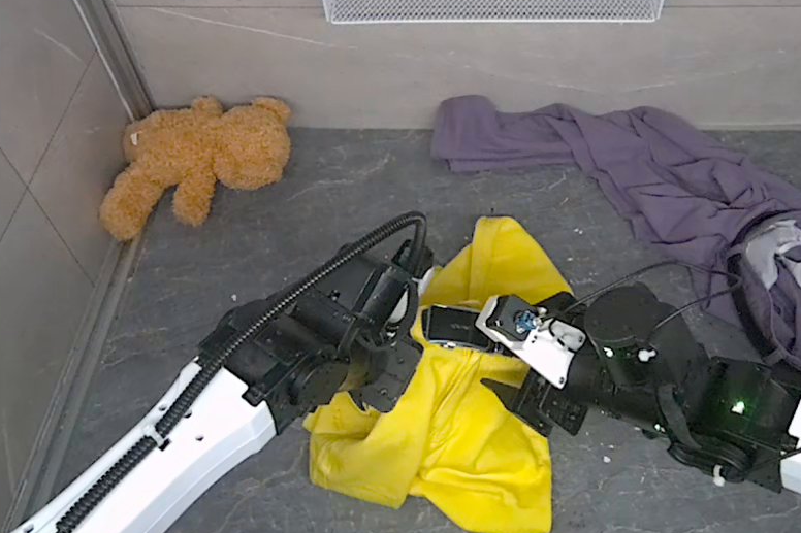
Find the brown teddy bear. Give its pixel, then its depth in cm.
(188, 151), 107.6 cm
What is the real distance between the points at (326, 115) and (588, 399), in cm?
76.1
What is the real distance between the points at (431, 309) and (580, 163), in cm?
48.6
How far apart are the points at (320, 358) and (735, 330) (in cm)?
66.5
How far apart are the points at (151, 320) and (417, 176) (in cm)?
42.8
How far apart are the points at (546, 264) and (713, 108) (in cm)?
43.2
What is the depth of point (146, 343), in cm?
99.1
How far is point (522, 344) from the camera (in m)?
0.61
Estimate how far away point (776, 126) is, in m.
1.24
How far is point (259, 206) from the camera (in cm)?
113.6
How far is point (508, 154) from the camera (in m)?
1.19
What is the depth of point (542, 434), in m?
0.67
